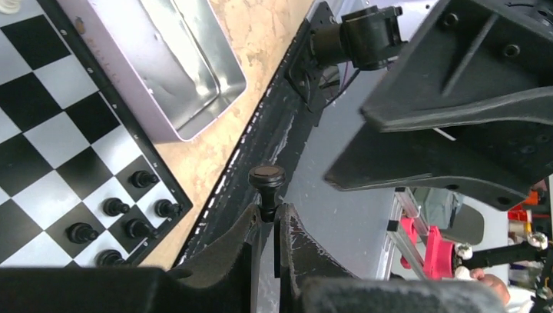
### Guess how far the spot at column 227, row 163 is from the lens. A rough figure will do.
0.41 metres

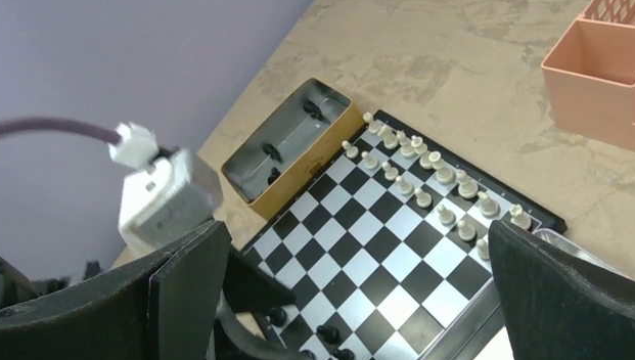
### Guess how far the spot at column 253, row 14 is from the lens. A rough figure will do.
0.85 metres

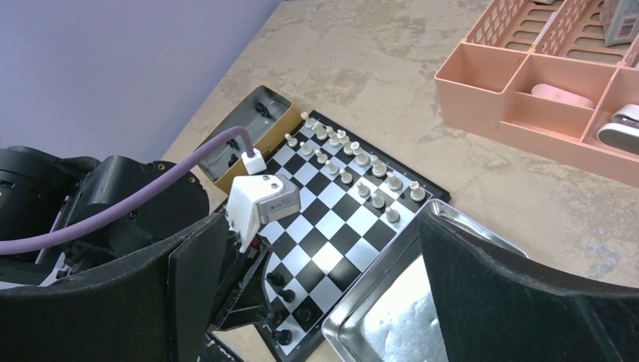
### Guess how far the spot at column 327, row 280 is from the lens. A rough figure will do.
0.40 metres

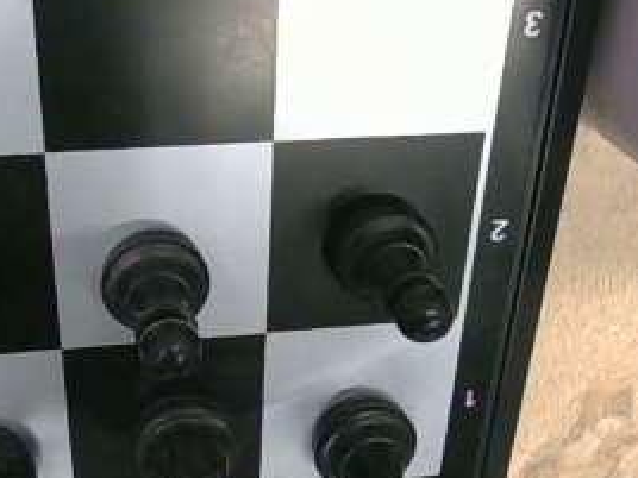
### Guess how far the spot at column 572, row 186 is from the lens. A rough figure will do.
0.18 metres

